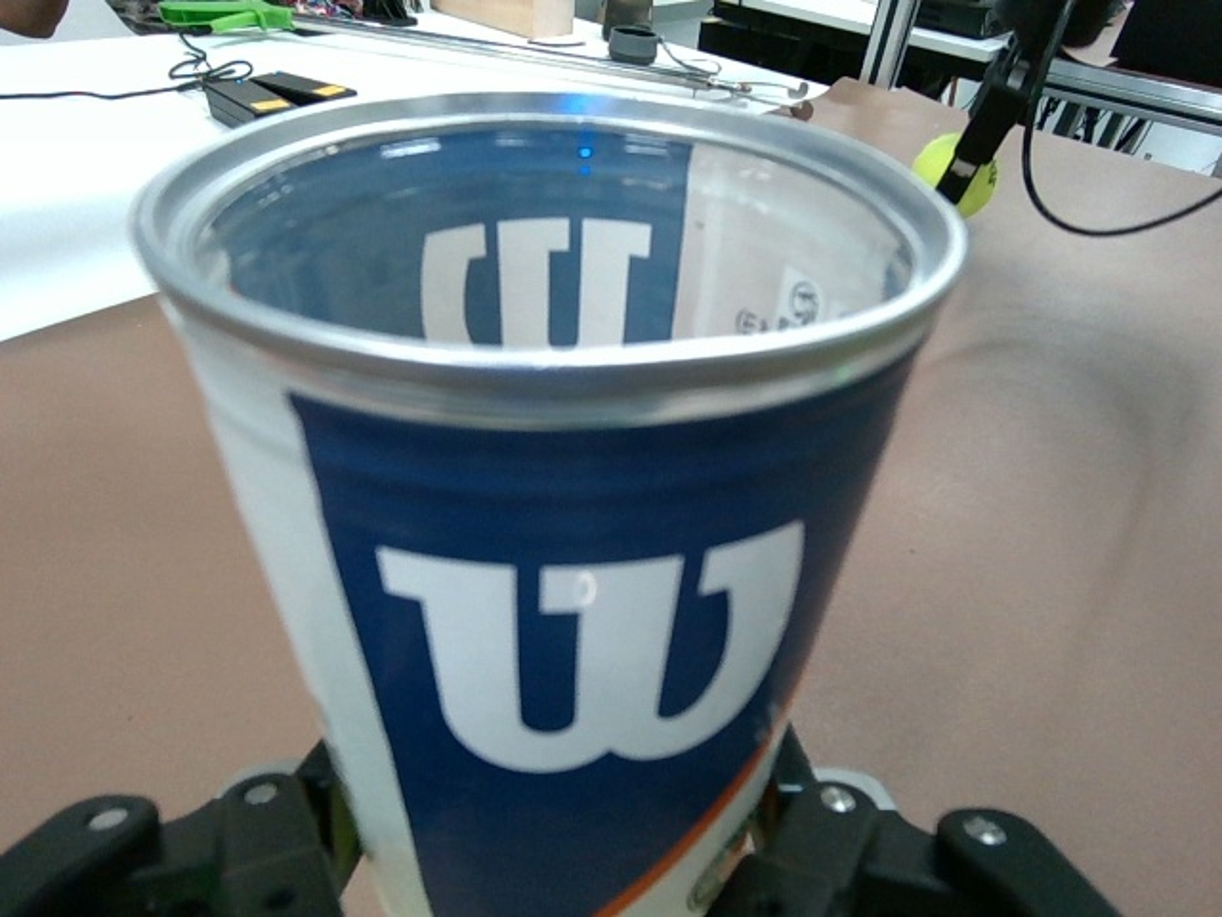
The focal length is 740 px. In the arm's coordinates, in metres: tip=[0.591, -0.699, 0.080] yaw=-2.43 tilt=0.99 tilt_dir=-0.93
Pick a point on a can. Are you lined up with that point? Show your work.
Can: at (548, 363)
Going straight down, the gripper lands at: (555, 901)
Gap right in the image ≈ -0.006 m
Gap up in the image ≈ -0.041 m, ignoring height (the point only appears above the landing spot because of the viewpoint)
Image right, in the arm's axes = (cos(yaw), sin(yaw)) = (cos(-2.43), sin(-2.43)) = (-0.757, -0.653)
Image up, in the arm's axes = (-sin(yaw), cos(yaw)) = (0.653, -0.757)
Move = gap right × image right + gap up × image up = -0.006 × (-0.757, -0.653) + (-0.041) × (0.653, -0.757) = (-0.022, 0.035) m
Goal = tip + move = (0.591, -0.699) + (-0.022, 0.035) = (0.569, -0.664) m
Length of the move = √((-0.022)² + 0.035²) = 0.041 m
Lined up (within 0.02 m)? 0.041 ≥ 0.02, so no
